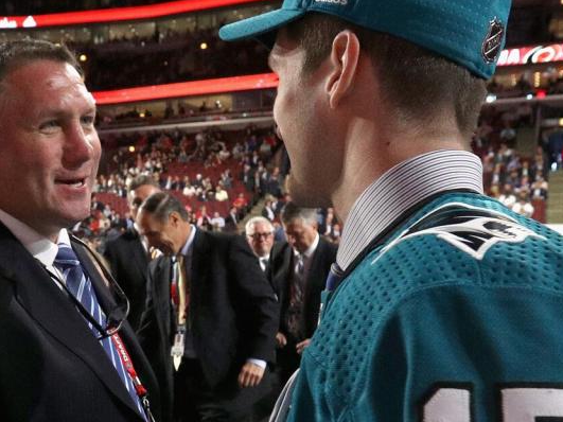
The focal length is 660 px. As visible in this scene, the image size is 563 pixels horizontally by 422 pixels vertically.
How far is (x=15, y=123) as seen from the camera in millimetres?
1590

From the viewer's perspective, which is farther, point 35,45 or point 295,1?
point 35,45

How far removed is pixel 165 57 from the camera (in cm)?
3497

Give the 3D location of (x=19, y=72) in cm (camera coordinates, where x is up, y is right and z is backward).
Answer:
(34, -65, -160)

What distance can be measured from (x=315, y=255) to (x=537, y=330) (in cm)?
492

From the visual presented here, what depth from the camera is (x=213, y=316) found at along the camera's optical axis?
15.1 ft

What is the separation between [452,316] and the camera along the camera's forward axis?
2.16 feet

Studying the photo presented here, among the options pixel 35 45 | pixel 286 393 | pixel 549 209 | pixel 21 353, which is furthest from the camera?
pixel 549 209

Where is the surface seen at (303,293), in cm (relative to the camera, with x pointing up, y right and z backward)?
(-71, 18, -563)

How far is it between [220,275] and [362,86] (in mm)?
3744

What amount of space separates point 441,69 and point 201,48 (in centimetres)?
3410

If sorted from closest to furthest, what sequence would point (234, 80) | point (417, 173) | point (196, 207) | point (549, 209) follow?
point (417, 173) → point (549, 209) → point (196, 207) → point (234, 80)

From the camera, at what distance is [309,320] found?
5554 millimetres

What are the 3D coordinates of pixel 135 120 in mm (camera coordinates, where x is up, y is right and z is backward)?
(4489, -7286, -32492)

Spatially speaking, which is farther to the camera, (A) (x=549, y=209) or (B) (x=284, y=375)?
(A) (x=549, y=209)

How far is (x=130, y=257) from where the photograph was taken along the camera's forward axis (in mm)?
5292

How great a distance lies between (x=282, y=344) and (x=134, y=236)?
174 centimetres

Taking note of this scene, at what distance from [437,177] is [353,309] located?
0.26m

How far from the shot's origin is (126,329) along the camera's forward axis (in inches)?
76.8

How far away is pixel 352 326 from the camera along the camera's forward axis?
2.36 feet

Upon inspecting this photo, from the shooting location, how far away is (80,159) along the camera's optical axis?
1.68 m

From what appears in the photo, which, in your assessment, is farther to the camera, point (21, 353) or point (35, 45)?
point (35, 45)

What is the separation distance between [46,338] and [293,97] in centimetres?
82
